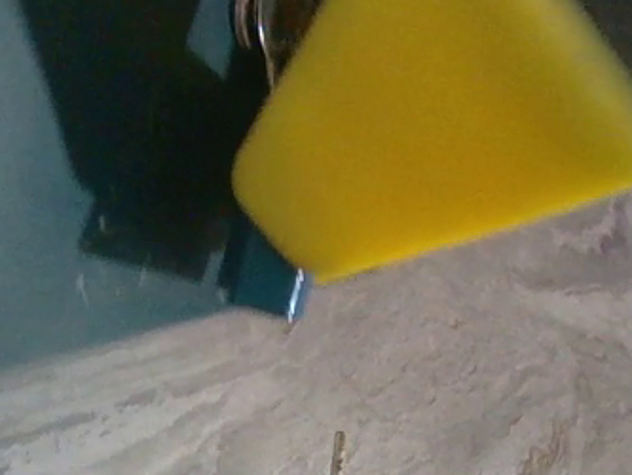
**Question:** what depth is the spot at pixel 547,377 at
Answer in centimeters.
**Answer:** 35 cm.

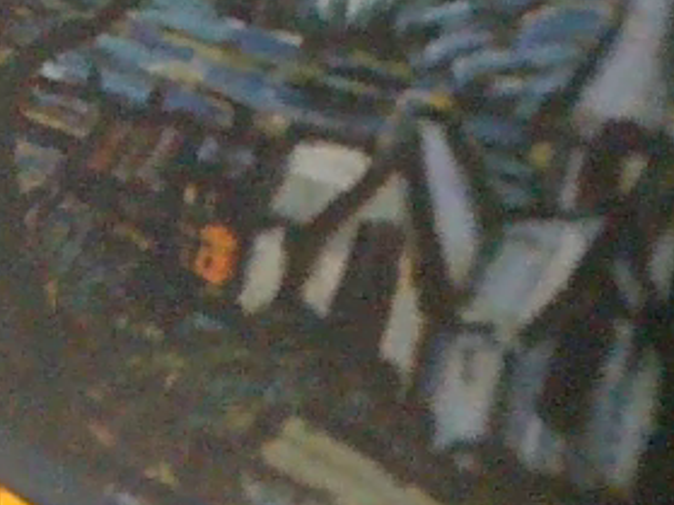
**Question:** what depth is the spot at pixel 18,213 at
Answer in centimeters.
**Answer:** 5 cm.

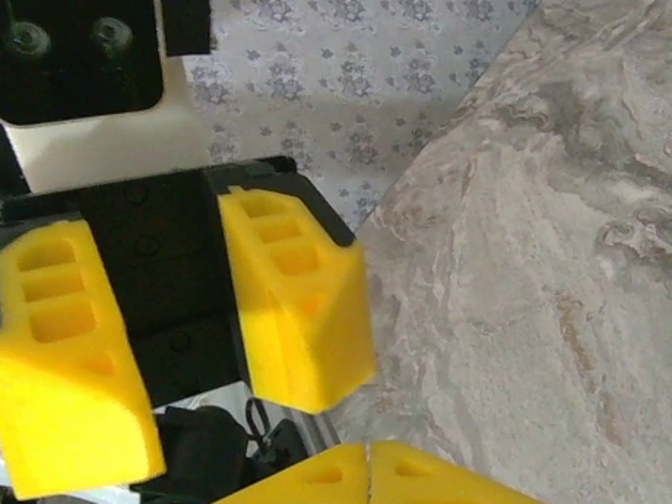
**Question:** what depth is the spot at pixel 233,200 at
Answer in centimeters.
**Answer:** 13 cm.

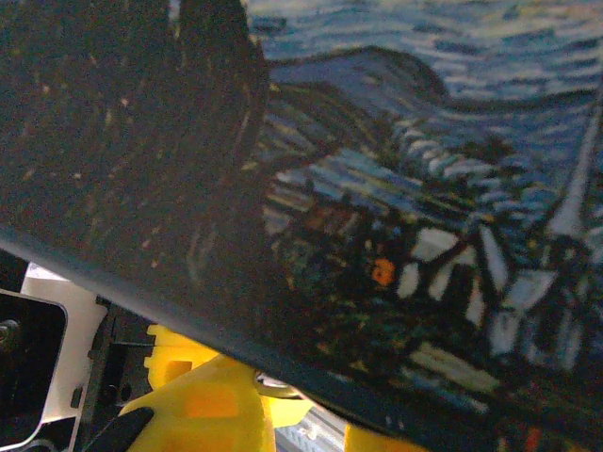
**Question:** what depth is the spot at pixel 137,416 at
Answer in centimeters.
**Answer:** 6 cm.

